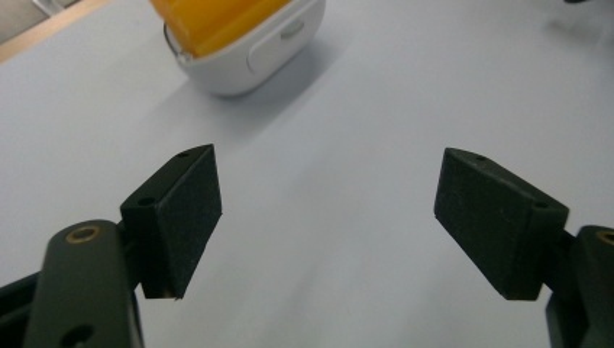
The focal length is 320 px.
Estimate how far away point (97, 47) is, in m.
0.300
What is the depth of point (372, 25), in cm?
29.7
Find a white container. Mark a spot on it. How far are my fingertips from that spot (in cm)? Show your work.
Where the fingertips would meet: at (335, 179), depth ≈ 11.2 cm
White container: at (230, 71), depth ≈ 20.9 cm
Ahead = object depth − fingertip depth = 20.9 − 11.2 = 9.7 cm
Right of the fingertips ≈ -6.1 cm
Down from the fingertips ≈ -7.0 cm
Straight-line distance = √(ahead² + right² + down²) = √(9.7² + (-6.1)² + (-7.0)²) = 13.4 cm
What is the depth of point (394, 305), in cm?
18.5
